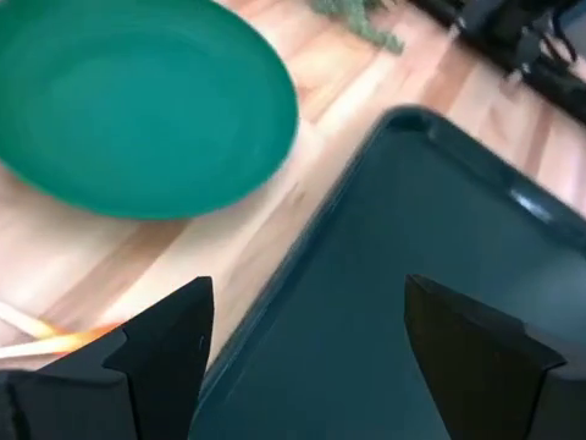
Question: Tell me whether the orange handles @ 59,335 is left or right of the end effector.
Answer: left

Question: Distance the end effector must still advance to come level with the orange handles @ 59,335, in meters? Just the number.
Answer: 0.117

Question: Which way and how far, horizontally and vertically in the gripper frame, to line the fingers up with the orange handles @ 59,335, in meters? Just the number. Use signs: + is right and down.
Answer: [-0.147, 0.098]

